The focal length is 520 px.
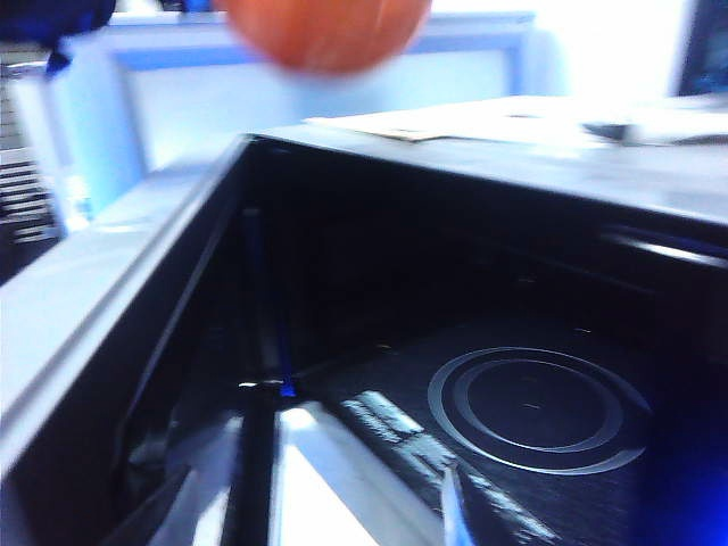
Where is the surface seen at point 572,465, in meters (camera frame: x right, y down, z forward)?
(0.139, 0.133, 0.356)

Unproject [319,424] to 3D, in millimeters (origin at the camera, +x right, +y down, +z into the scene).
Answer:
(-42, 127, 426)

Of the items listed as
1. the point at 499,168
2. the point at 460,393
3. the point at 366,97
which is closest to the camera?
the point at 499,168

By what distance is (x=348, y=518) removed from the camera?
1.188 feet

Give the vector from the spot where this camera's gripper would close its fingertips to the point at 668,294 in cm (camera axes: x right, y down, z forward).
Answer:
(10.2, -3.0, 6.7)

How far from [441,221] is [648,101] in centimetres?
29.2

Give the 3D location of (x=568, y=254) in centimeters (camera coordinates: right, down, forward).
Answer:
(7.2, -0.6, 18.8)

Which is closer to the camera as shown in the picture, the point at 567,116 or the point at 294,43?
the point at 294,43

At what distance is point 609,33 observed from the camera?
71.1 cm

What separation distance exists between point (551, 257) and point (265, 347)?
296mm

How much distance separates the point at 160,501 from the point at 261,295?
33.8 cm

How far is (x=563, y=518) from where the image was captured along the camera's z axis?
316 millimetres

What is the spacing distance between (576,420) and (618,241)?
27.3 cm

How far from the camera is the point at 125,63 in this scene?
0.480m

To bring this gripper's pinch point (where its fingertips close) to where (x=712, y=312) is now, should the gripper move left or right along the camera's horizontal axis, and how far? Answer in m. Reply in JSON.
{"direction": "right", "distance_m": 0.110}

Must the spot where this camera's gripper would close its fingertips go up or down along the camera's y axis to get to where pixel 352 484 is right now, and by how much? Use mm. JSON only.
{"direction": "down", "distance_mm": 117}

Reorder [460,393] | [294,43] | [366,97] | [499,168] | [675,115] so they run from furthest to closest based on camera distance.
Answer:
[366,97]
[460,393]
[675,115]
[499,168]
[294,43]

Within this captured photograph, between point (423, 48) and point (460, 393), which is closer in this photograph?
point (460, 393)

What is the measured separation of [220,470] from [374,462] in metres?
0.123

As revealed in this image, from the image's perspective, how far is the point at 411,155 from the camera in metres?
0.262

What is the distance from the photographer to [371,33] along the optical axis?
0.160 m

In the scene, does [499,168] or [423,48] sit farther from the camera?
[423,48]

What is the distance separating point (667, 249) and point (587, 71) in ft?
2.281

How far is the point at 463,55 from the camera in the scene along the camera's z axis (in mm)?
724

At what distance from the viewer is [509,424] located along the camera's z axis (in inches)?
15.64

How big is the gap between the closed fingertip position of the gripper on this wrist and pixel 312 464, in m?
0.332

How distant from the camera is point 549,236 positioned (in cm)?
19.2
